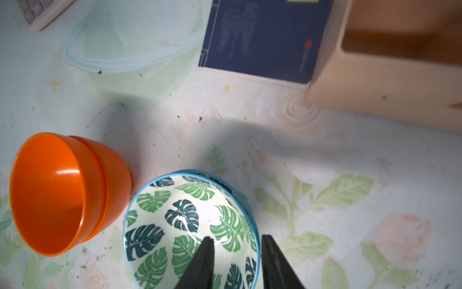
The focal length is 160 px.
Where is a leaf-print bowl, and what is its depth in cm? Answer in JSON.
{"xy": [186, 207], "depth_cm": 18.6}
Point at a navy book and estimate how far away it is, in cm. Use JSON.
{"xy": [263, 36], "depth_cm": 18.3}
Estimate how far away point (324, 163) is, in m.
0.17
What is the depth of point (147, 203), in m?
0.15
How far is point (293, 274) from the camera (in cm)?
6.3
